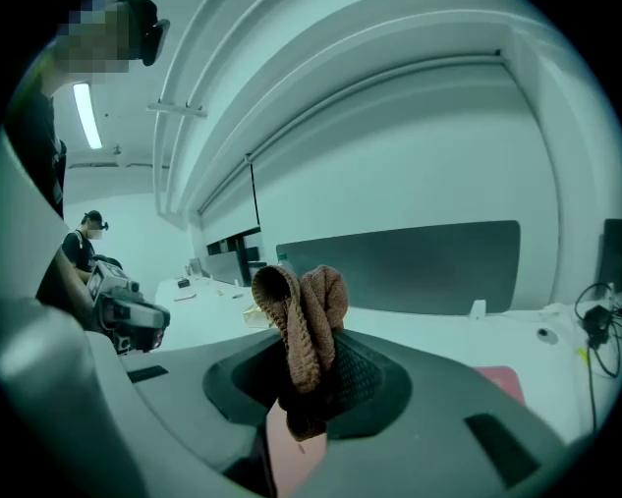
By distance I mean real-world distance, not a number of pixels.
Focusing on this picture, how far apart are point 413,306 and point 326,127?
93.1 cm

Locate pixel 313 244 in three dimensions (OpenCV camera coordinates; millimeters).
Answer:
(10, -17, 519)

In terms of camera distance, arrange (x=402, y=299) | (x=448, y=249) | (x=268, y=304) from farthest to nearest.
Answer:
(x=402, y=299), (x=448, y=249), (x=268, y=304)

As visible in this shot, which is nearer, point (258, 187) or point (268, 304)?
point (268, 304)

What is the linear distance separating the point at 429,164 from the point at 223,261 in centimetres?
135.1

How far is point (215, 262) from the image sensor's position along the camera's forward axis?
1.150 metres

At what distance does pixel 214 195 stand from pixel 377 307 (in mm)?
2049

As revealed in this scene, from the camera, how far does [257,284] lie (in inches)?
3.85

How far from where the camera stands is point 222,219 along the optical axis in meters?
1.599

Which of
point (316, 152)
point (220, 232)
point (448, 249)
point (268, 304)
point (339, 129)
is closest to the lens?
point (268, 304)

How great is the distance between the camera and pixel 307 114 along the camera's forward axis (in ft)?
2.370

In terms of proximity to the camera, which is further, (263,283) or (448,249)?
(448,249)

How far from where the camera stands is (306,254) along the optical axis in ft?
1.804

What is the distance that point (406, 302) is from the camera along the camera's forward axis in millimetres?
369

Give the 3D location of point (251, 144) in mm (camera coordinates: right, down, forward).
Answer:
(-472, -824, 995)

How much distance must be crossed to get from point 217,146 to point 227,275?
113.8 cm

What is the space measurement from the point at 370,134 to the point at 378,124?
0.203 ft

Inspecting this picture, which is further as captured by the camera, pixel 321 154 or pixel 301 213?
pixel 301 213

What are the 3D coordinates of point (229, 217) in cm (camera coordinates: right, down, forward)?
(-88.2, -34.4, 148.2)

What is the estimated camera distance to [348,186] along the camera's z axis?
0.688m

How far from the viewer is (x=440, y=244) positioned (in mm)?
296

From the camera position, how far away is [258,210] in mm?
1147

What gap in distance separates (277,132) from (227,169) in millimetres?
705
